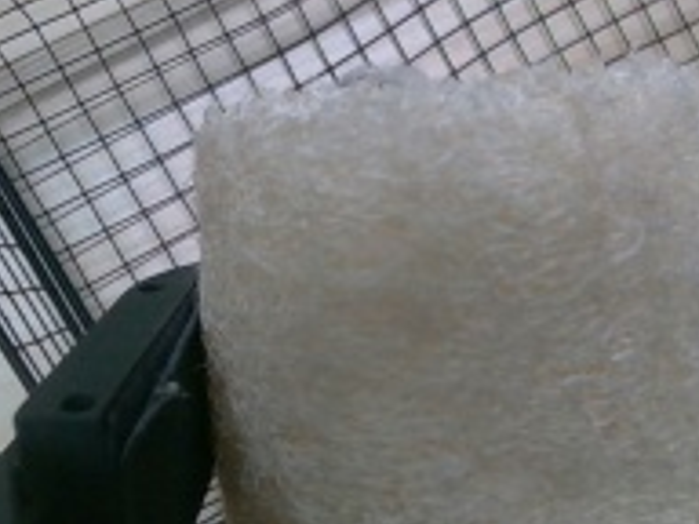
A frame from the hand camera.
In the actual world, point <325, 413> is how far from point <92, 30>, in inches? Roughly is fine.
Straight line: 8 inches.
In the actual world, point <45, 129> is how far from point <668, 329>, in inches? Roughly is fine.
Straight line: 9 inches.
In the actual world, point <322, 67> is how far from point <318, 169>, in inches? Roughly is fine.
Straight line: 8 inches.
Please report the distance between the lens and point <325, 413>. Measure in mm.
It's roughly 75 millimetres from the lens.
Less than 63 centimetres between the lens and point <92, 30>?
yes
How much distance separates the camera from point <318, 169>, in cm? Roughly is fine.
Maybe 7 centimetres.
